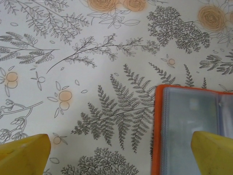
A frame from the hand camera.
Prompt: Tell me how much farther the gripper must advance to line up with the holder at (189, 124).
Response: The holder at (189, 124): 2.0in.

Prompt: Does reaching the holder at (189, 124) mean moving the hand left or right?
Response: Right, I think.

